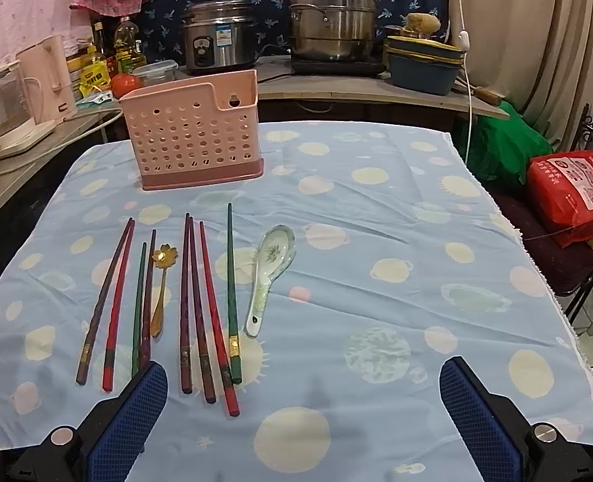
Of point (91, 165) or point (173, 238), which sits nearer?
point (173, 238)

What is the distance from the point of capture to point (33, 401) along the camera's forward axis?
8.02 inches

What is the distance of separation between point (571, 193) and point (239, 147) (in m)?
0.919

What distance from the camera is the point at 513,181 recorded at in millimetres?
908

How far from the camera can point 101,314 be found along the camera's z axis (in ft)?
0.934

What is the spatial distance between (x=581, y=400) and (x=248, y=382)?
11.27 inches

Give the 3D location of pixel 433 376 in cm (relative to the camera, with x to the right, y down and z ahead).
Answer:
(10.4, 10.2, 22.6)

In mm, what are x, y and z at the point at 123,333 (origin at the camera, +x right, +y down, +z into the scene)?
(-157, 80, 268)

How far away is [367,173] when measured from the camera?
0.472m

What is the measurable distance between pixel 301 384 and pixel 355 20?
971 mm

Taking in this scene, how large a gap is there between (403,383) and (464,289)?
12.5cm

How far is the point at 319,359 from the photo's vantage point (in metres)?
0.246

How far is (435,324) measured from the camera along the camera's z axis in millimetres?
264

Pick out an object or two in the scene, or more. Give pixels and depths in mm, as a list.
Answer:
- chopsticks (197, 298): 294 mm
- basket (195, 133): 423 mm

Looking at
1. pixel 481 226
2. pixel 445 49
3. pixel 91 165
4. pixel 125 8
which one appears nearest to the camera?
pixel 481 226

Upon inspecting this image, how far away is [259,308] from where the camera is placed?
28.7 centimetres

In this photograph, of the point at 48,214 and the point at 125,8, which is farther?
the point at 125,8

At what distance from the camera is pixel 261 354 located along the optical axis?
25.1 centimetres
